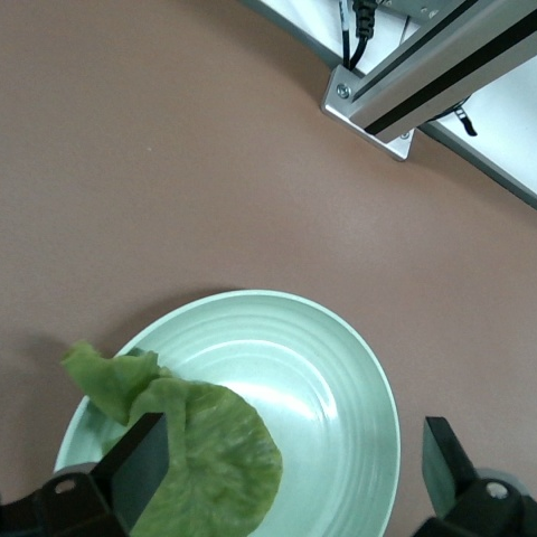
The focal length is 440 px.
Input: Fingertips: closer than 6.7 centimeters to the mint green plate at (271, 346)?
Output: No.
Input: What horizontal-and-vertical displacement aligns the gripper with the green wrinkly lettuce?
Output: 4.9 centimeters to the left, then 6.5 centimeters down.
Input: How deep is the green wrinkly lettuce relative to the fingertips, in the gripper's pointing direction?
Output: Around 7.0 centimeters.
